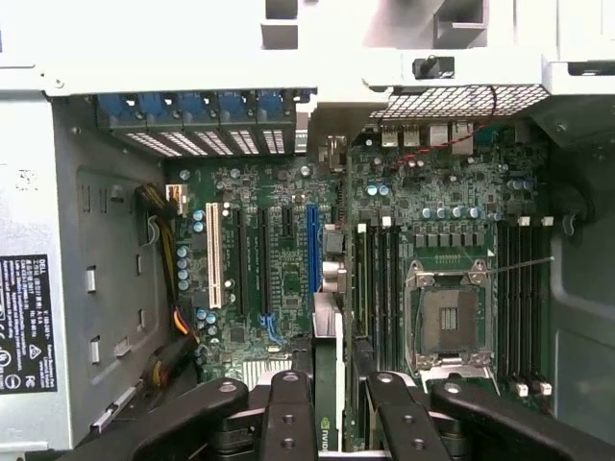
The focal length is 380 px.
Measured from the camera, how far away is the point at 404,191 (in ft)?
1.052

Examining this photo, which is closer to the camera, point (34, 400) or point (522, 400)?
point (34, 400)

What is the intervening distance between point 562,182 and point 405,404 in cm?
30.3

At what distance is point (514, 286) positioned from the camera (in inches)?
12.75

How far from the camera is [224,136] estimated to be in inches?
9.39

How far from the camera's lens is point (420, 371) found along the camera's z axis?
32.0 centimetres

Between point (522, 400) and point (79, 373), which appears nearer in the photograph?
point (79, 373)

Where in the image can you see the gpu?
(327, 423)

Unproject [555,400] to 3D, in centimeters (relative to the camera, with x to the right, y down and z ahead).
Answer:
(21.8, 14.5, 32.6)

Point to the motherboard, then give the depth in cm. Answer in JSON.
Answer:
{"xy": [280, 279], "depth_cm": 32.0}

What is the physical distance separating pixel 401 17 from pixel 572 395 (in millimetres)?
351

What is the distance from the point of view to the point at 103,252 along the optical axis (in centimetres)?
21.3

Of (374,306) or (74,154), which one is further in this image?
(374,306)

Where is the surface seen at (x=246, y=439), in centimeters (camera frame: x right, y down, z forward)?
(-1.5, 5.2, 9.5)

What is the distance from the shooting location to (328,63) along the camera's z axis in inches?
6.59

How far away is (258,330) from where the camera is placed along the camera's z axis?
1.051ft

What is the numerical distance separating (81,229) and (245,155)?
0.148m

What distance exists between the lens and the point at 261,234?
0.310 meters

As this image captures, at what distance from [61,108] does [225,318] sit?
0.198 meters
